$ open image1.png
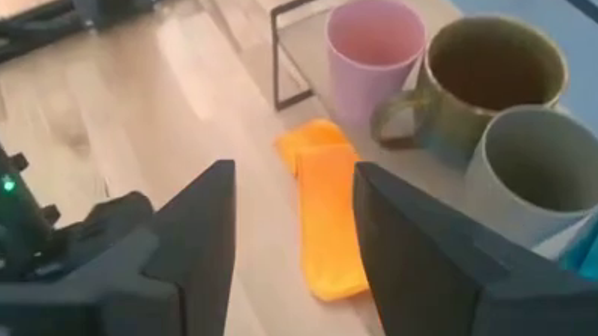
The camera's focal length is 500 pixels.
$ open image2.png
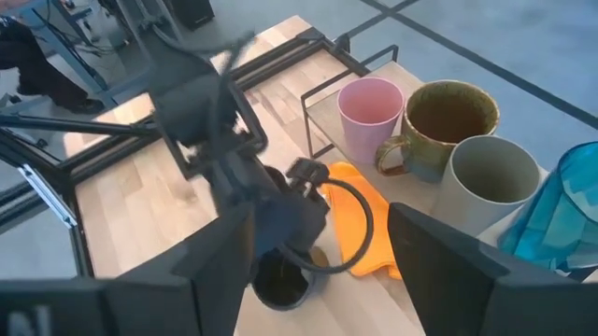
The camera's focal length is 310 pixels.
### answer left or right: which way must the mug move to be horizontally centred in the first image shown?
Left.

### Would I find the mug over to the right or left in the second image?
Right.

